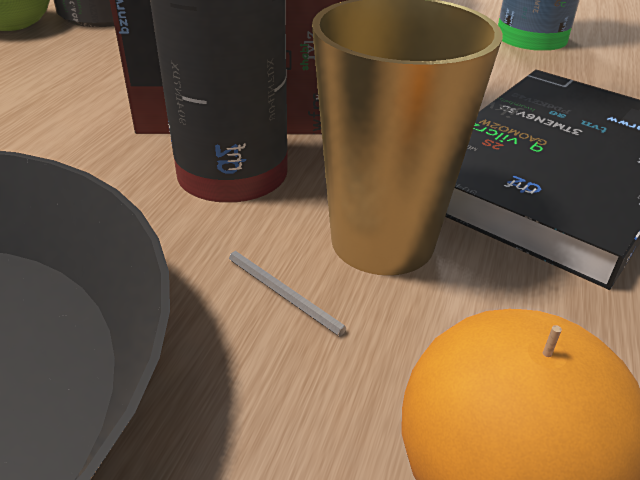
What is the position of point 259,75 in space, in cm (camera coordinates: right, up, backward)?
(-3.0, 8.1, -30.1)

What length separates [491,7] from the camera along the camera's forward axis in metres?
0.60

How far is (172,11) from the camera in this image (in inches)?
10.96

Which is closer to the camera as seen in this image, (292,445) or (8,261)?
(292,445)

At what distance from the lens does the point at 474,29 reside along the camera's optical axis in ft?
0.86

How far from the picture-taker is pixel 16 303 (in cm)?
27.1

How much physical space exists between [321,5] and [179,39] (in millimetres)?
99

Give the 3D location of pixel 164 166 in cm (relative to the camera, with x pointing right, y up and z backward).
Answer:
(-9.3, 4.4, -36.7)

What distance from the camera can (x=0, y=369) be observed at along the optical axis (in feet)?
0.80

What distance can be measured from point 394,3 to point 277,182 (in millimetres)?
120

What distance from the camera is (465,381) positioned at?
171 millimetres

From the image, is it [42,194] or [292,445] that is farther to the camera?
[42,194]

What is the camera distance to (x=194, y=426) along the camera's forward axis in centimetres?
22.9

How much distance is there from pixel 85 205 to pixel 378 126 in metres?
0.14

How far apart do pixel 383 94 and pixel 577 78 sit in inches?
12.42

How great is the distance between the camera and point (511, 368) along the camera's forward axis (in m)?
0.17

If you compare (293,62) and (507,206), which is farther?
(293,62)
